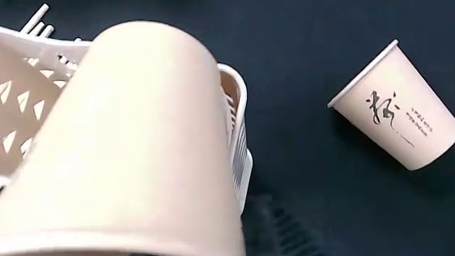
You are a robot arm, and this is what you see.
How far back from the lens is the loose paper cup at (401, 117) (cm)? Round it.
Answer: 26 cm from the camera.
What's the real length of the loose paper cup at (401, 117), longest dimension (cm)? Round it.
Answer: I'd say 8 cm.
